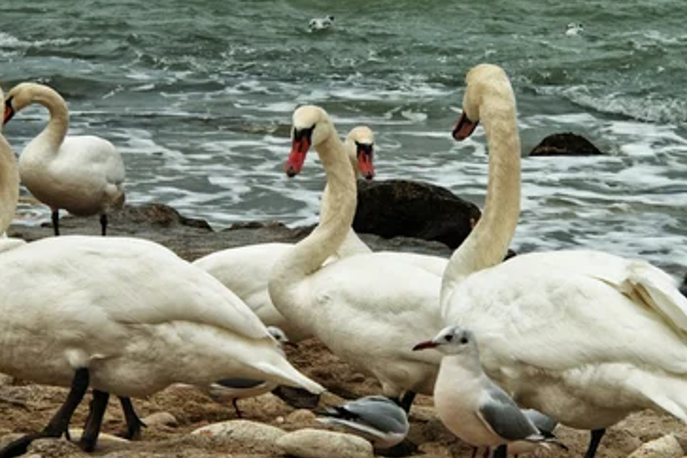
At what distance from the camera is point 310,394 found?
15.6m

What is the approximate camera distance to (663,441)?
14.3m

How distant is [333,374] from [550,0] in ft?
117

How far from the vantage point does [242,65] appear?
42718mm

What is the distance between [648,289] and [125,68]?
30.1 m

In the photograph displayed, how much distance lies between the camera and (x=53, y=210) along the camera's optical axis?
25.4 metres

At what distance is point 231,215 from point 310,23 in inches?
847

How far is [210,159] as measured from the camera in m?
31.6

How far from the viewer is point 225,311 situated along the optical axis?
494 inches

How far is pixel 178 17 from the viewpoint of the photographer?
49337mm

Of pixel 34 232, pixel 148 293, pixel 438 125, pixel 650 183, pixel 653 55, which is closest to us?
pixel 148 293

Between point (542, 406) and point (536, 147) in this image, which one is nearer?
point (542, 406)

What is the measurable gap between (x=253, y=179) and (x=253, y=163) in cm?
146

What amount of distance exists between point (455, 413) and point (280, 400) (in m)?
4.28

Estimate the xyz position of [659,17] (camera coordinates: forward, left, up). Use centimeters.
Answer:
(5096, -461, 309)

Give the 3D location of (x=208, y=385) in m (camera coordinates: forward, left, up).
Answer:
(13.15, 0.51, -0.59)

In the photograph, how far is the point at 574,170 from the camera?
31.1m

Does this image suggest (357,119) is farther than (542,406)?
Yes

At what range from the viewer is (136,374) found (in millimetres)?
12515

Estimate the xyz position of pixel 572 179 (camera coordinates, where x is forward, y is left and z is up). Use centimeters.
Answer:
(3027, -199, 43)

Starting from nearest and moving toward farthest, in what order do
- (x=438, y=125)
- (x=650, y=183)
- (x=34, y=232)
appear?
(x=34, y=232)
(x=650, y=183)
(x=438, y=125)

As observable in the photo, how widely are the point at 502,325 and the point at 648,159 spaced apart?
796 inches

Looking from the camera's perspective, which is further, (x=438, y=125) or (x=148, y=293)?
(x=438, y=125)
